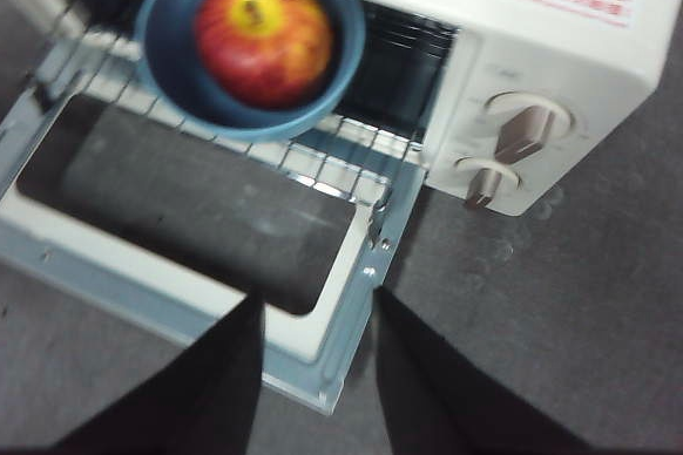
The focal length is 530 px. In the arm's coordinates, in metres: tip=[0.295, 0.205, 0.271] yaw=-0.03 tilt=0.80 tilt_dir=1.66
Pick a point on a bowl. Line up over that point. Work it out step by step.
Bowl: pixel (331, 86)
Going straight down, the gripper lands at: (358, 378)
Gap right in the image ≈ -0.007 m
Gap up in the image ≈ 0.143 m
Image right, in the arm's axes = (cos(yaw), sin(yaw)) = (cos(-0.03), sin(-0.03)) = (1.000, -0.030)
Image up, in the arm's axes = (-sin(yaw), cos(yaw)) = (0.030, 1.000)
Move = gap right · image right + gap up · image up = -0.007 · (1.000, -0.030) + 0.143 · (0.030, 1.000) = (-0.003, 0.143) m
New position = tip + move = (0.295, 0.205) + (-0.003, 0.143) = (0.292, 0.348) m
Distance to move = √((-0.003)² + 0.143²) = 0.143 m
Lined up to begin with (within 0.02 m)? 0.143 ≥ 0.02, so no
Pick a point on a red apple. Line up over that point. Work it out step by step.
Red apple: pixel (263, 36)
Going straight down, the gripper lands at: (358, 378)
Gap right in the image ≈ -0.041 m
Gap up in the image ≈ 0.156 m
Image right, in the arm's axes = (cos(yaw), sin(yaw)) = (cos(-0.03), sin(-0.03)) = (1.000, -0.030)
Image up, in the arm's axes = (-sin(yaw), cos(yaw)) = (0.030, 1.000)
Move = gap right · image right + gap up · image up = -0.041 · (1.000, -0.030) + 0.156 · (0.030, 1.000) = (-0.036, 0.157) m
New position = tip + move = (0.295, 0.205) + (-0.036, 0.157) = (0.259, 0.362) m
Distance to move = √((-0.036)² + 0.157²) = 0.161 m
Lined up to begin with (within 0.02 m)? 0.161 ≥ 0.02, so no
